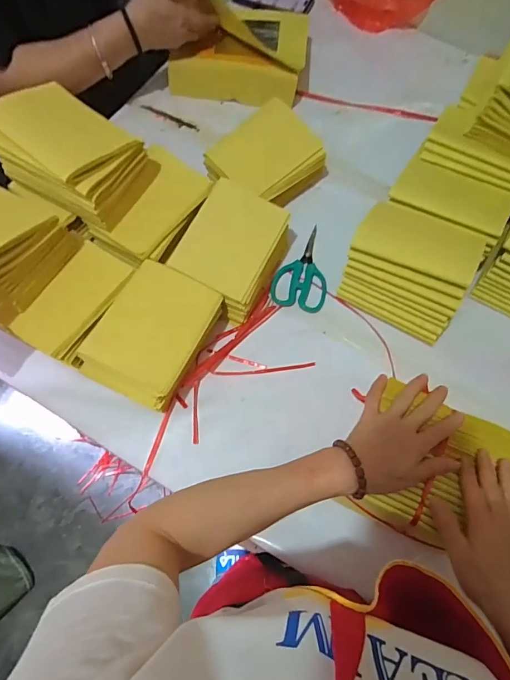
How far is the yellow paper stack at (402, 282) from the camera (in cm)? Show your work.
Edges: (352, 238), (465, 294)
True size ~ 17.6 cm
Size in pixels = sqrt((465 - 352)**2 + (294 - 238)**2) = 126 px
Focal length ~ 410 px
Distance from the camera = focal length * true size / size in pixels = 410 * 17.6 / 126 = 57.3 cm
